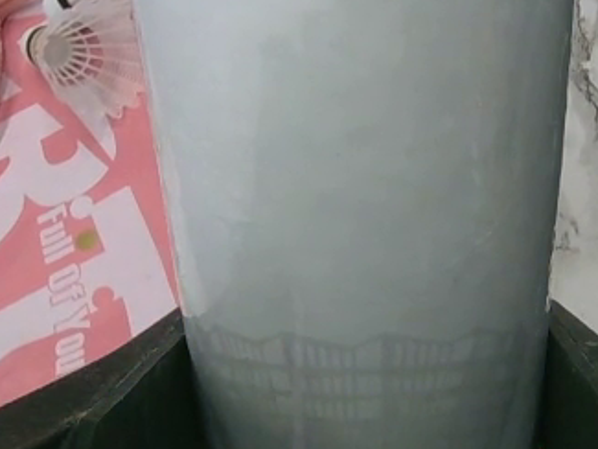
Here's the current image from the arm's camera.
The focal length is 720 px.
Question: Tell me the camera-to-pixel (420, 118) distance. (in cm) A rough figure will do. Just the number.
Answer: 8

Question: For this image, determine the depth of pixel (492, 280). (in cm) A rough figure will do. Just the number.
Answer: 9

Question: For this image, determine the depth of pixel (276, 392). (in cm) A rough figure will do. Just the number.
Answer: 10

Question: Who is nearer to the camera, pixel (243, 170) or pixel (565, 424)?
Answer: pixel (243, 170)

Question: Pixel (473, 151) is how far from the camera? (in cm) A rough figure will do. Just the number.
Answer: 9

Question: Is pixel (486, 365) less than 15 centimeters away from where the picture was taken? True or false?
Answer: true

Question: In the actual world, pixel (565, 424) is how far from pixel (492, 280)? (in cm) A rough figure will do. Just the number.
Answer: 3

